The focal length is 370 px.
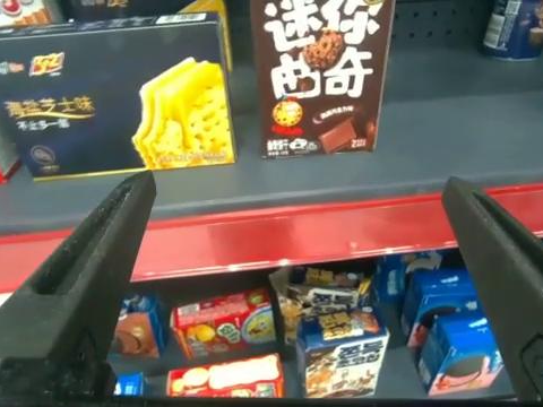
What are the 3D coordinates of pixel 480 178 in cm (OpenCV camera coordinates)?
(15.2, -1.9, 26.9)

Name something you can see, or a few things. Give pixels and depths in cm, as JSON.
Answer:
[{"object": "brown cookie box", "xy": [320, 74], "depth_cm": 25.3}]

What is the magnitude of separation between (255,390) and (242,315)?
0.122 m

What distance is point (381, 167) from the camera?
27.9 cm

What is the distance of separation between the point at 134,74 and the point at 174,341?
0.504 metres

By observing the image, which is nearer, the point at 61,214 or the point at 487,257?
the point at 487,257

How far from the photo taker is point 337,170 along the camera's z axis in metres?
0.279

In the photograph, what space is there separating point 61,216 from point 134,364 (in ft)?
1.432

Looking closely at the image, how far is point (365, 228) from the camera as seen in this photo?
25.6cm

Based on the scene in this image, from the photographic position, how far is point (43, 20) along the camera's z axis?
1.227 ft

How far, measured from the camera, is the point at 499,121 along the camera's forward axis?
0.332 meters

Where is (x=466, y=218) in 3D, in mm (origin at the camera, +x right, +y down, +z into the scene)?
(56, 4, 107)

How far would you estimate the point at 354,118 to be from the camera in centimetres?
27.8

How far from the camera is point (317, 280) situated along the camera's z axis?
533 millimetres

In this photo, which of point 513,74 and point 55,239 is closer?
point 55,239

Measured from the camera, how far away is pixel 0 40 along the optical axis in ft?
0.738

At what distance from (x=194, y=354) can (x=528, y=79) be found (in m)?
0.594

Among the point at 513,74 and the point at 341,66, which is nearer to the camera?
the point at 341,66
